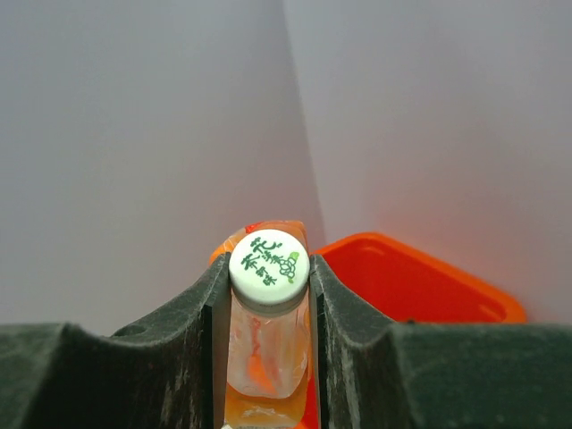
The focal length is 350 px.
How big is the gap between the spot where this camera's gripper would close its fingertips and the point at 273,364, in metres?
0.057

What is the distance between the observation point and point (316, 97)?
62.5 centimetres

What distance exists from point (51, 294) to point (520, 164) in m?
0.669

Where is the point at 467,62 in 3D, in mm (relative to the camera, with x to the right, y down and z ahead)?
(193, -167, 373)

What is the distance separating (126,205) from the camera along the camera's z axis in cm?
56.4

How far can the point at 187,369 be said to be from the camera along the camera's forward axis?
0.247ft

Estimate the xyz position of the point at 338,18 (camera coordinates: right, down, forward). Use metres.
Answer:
(0.072, -0.291, 0.509)

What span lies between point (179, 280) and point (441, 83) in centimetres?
52.5

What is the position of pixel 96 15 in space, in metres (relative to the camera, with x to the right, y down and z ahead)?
(-0.259, -0.272, 0.468)

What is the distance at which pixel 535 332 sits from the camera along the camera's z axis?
33 mm

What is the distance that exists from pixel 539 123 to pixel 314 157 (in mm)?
418

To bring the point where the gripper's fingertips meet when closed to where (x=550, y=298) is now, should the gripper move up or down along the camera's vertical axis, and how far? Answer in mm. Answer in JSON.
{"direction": "down", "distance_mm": 72}

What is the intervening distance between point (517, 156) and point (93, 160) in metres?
0.558

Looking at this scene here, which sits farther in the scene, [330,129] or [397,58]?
[330,129]

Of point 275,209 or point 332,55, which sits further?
point 275,209

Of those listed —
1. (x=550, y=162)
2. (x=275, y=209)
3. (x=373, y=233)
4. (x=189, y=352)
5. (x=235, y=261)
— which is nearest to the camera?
(x=189, y=352)

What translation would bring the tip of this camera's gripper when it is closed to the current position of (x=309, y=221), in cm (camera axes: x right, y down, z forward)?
(5.1, -1.1, 60.5)

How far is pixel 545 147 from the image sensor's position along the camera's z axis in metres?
0.339

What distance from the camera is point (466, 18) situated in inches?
14.08

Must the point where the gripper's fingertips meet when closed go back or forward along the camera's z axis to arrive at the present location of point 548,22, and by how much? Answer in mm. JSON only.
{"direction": "forward", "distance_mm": 154}

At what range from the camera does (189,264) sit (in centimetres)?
64.8

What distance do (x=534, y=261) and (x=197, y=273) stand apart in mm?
527

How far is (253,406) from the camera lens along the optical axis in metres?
0.177

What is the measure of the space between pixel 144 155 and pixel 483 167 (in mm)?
482

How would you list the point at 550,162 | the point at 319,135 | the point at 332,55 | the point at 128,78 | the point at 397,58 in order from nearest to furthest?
1. the point at 550,162
2. the point at 397,58
3. the point at 128,78
4. the point at 332,55
5. the point at 319,135

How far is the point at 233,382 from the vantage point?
172 millimetres

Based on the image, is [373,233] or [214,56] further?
[373,233]
